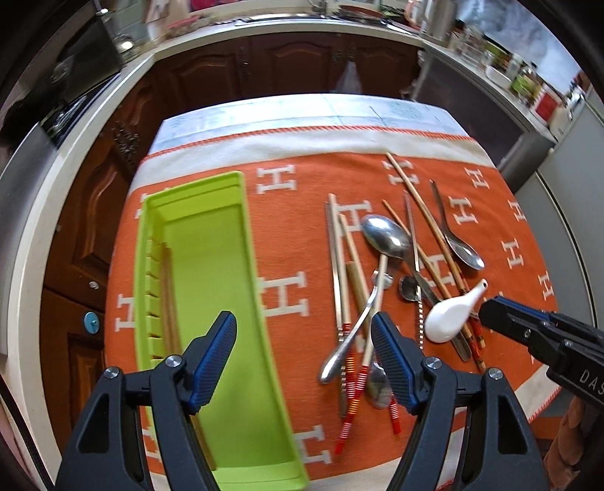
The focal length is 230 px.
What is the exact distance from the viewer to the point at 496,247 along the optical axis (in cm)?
25.2

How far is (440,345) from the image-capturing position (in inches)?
7.92

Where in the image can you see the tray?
[211, 302]

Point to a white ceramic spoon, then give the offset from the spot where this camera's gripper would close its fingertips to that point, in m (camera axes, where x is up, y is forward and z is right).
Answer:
(451, 315), offset (-0.026, 0.066, 0.154)

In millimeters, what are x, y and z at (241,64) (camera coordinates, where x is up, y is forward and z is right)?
(712, 624, -221)

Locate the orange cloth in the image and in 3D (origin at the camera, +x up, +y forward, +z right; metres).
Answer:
(295, 234), at (0.023, 0.251, -0.006)

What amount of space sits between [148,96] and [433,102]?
110.8 cm

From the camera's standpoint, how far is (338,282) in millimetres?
227

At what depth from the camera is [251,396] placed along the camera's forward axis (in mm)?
180

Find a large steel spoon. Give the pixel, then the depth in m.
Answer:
(384, 235), 0.236 m

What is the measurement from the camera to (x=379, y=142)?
32.2cm

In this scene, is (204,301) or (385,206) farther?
(385,206)

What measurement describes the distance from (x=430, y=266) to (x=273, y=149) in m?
0.259

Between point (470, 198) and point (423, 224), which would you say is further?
point (470, 198)

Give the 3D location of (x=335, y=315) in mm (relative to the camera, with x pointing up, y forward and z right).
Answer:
(-57, 216, 34)

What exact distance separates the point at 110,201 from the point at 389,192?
0.533 metres

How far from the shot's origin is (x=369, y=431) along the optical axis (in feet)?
0.549

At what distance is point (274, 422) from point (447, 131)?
57.7 centimetres

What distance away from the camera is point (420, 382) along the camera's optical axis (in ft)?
0.219

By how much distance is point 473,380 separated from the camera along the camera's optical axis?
6.2 centimetres
